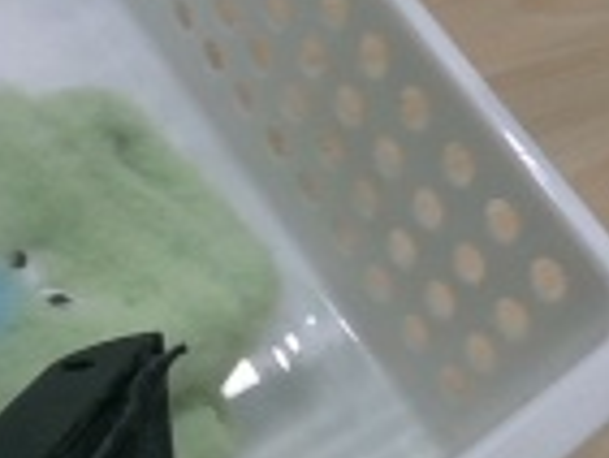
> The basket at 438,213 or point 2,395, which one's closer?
point 2,395
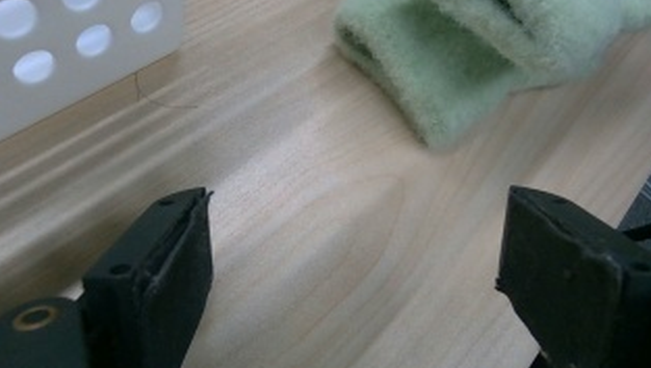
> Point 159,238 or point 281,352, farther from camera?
point 281,352
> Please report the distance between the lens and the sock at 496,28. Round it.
approx. 12cm
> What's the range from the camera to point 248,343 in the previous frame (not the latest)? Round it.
approx. 19cm
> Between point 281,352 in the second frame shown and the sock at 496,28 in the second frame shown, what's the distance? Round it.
approx. 10cm
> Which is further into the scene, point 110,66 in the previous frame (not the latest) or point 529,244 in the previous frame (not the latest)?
point 110,66 in the previous frame (not the latest)
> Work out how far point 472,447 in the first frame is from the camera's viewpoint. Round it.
approx. 14cm
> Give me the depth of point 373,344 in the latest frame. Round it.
approx. 12cm
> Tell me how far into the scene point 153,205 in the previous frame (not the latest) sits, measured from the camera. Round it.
approx. 20cm
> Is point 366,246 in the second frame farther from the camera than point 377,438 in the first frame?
no
